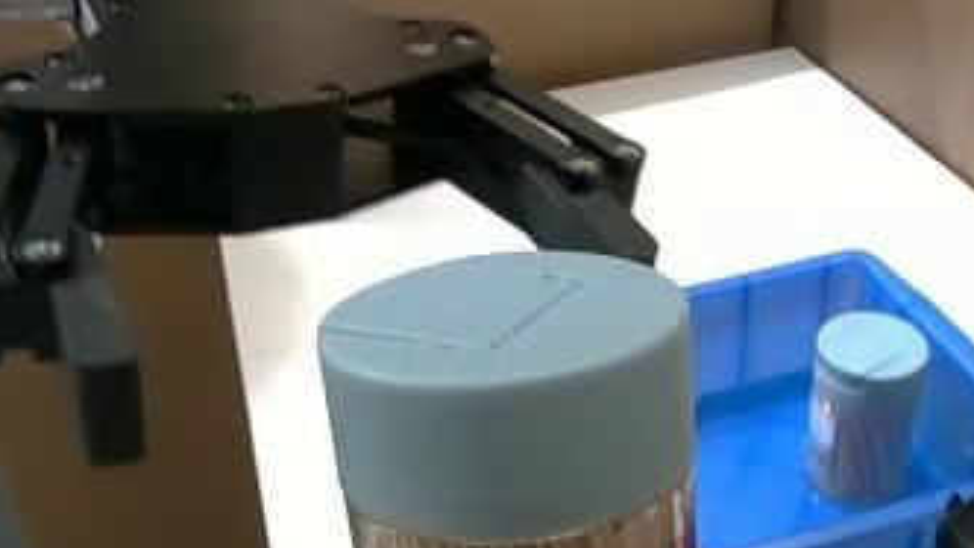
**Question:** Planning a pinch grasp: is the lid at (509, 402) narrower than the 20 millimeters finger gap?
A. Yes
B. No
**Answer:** B. No

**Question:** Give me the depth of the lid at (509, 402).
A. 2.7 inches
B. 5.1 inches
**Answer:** B. 5.1 inches

